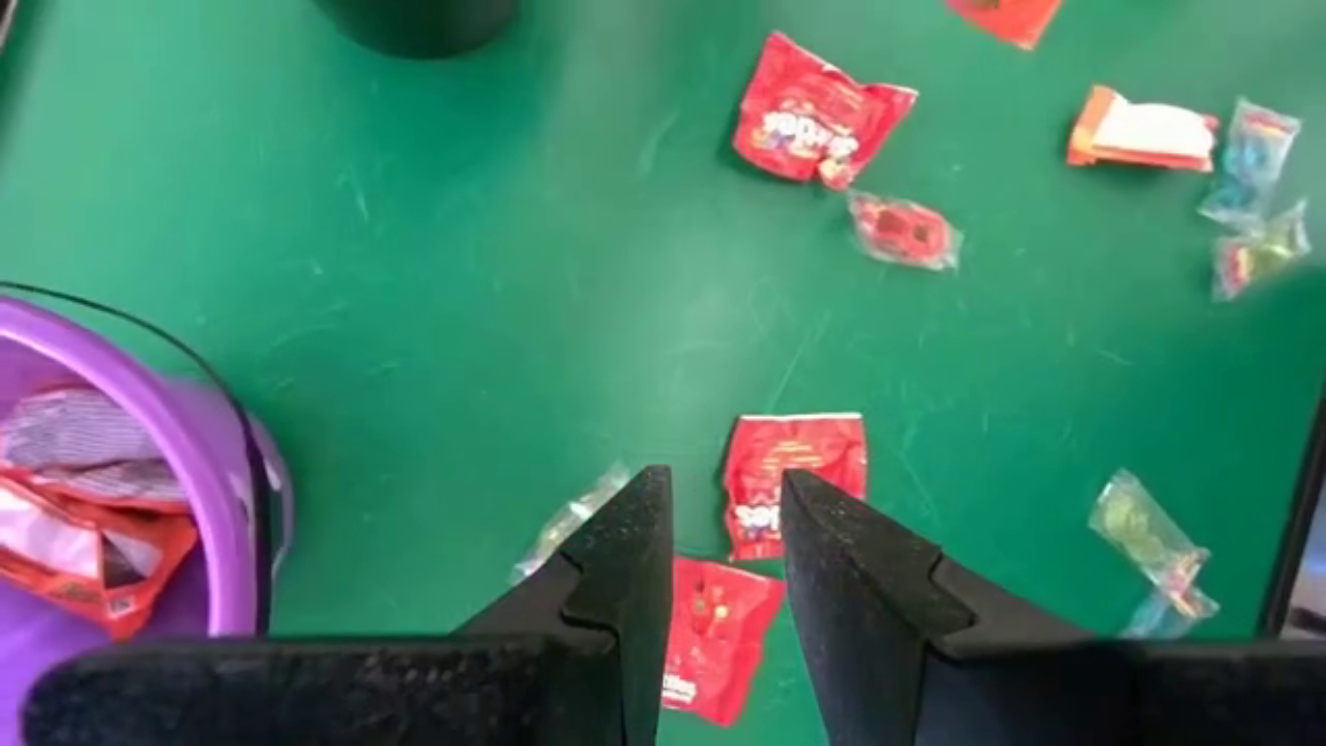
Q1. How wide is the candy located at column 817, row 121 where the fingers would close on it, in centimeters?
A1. 7.2 centimeters.

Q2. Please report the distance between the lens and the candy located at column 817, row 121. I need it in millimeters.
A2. 331 millimeters.

